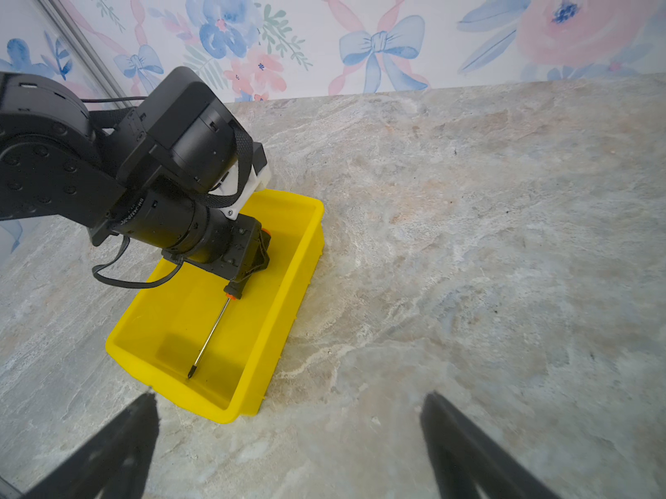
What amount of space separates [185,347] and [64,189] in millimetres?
252

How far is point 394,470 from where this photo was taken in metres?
0.26

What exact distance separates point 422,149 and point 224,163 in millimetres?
355

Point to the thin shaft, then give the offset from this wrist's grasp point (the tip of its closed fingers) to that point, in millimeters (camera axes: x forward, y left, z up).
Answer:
[209, 337], offset (246, 143, -55)

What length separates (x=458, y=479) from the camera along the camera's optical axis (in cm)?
8.5

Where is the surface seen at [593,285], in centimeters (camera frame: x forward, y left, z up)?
(33.1, -26.3, -3.4)

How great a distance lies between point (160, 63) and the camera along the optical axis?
1.996 feet

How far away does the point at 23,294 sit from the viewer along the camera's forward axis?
1.382ft

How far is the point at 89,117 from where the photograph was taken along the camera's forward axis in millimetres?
167

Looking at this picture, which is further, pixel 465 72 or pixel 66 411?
pixel 465 72

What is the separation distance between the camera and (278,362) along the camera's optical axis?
1.051 feet

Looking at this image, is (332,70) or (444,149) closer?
(444,149)

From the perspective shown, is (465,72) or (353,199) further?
(465,72)

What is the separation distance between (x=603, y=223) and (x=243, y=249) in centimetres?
40.5

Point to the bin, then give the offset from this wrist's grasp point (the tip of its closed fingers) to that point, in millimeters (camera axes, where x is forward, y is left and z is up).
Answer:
(179,389), offset (155, 131, -75)

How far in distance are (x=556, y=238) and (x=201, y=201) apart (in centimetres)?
39.0

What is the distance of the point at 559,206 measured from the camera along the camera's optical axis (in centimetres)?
38.3

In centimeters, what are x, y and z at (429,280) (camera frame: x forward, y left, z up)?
(35.3, -11.0, -3.4)

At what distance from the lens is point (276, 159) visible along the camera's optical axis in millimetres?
507
